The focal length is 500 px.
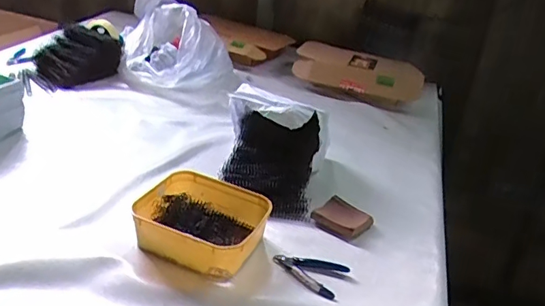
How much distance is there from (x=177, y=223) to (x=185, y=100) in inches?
24.15

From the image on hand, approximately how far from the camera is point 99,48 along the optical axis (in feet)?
4.520

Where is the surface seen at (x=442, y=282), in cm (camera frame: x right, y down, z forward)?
(27.8, 21.2, 81.2)

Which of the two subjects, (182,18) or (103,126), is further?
(182,18)

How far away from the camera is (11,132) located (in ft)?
3.374

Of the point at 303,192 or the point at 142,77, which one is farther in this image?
the point at 142,77

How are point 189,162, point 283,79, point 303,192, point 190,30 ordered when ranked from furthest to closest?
point 283,79, point 190,30, point 189,162, point 303,192

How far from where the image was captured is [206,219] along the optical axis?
0.810m

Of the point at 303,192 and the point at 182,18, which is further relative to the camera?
the point at 182,18

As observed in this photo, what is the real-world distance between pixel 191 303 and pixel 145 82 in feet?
2.671

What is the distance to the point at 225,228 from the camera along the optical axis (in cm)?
82.1

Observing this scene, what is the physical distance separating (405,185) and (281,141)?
290 millimetres

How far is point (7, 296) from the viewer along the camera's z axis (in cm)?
67.2

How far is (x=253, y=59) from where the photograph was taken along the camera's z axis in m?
1.632

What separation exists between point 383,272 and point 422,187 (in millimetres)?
327

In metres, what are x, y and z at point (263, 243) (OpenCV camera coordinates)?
(-0.016, 0.155, 0.846)

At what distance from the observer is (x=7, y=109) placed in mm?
1009

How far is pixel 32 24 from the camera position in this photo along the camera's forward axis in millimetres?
1721

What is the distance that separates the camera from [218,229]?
2.678ft

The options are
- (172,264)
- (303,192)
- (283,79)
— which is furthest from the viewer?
(283,79)

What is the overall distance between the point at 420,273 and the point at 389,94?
2.540 ft

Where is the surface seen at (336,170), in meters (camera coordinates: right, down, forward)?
(0.138, 0.037, 1.066)

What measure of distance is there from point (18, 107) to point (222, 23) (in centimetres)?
104.8
